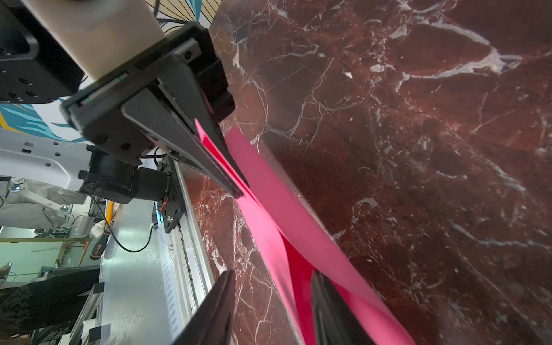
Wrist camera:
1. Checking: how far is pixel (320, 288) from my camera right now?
8.1 centimetres
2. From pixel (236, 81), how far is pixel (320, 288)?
34.7 centimetres
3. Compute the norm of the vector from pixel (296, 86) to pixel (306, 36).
6.6 centimetres
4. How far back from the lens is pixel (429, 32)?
15.7 centimetres
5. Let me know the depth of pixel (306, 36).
25.4 centimetres
